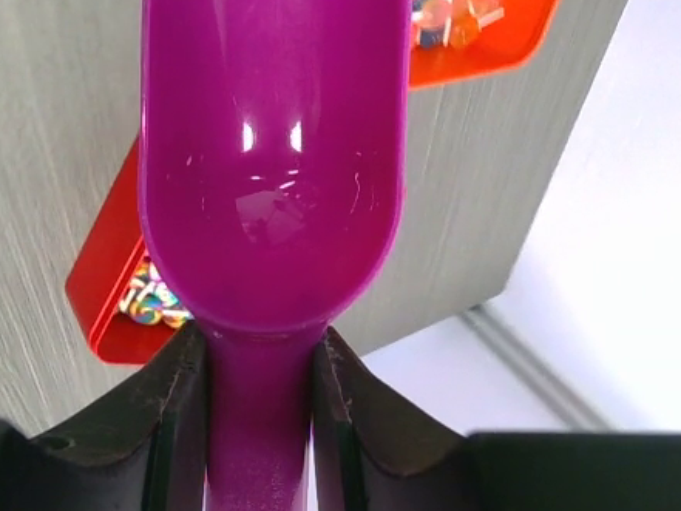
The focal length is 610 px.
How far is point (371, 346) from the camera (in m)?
0.69
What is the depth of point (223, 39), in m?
0.12
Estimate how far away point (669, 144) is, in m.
0.53
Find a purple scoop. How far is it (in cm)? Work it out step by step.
Position in the image: (277, 13)
Opposite edges: (153, 257), (380, 262)
Apparent span = √((380 - 153)² + (262 - 257)²) = 227 px
Physical span ≈ 4.7 cm
Distance = focal length · physical span / apparent span = 610 · 4.7 / 227 = 12.6 cm
